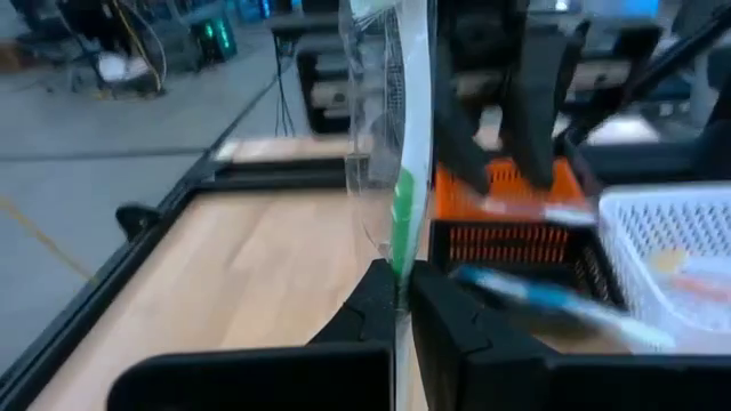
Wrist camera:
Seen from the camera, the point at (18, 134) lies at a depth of 3.4 m.
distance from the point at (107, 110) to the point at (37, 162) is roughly 1.0 m
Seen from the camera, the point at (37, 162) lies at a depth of 2.8 m.
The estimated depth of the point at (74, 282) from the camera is 1.7 m.
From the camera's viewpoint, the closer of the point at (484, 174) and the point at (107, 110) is the point at (484, 174).
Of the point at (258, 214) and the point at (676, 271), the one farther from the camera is the point at (258, 214).
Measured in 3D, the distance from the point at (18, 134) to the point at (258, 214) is 4.2 m.
